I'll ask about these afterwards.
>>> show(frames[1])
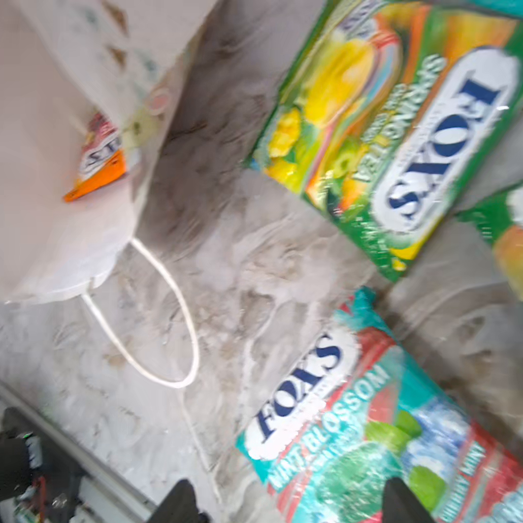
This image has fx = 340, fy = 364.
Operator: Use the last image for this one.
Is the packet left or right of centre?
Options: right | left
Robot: right
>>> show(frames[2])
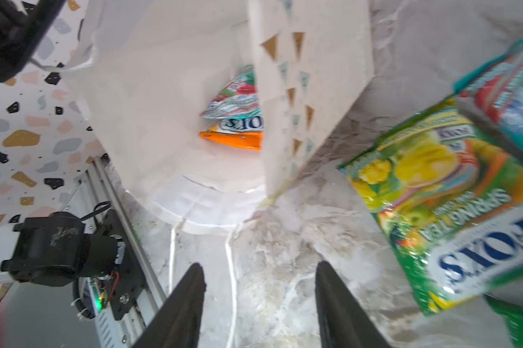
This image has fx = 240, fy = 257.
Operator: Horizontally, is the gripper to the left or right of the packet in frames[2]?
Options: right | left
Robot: left
